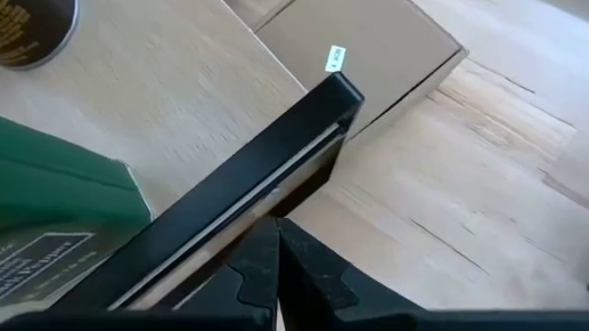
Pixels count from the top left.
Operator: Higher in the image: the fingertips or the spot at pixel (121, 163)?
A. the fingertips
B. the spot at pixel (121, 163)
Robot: B. the spot at pixel (121, 163)
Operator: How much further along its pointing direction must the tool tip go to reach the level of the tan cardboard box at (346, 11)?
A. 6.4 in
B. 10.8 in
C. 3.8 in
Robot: A. 6.4 in
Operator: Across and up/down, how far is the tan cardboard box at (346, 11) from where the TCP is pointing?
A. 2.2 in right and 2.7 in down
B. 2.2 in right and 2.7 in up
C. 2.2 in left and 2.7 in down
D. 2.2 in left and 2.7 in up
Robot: B. 2.2 in right and 2.7 in up
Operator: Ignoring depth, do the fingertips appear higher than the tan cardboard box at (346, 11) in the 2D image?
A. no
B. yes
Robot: A. no
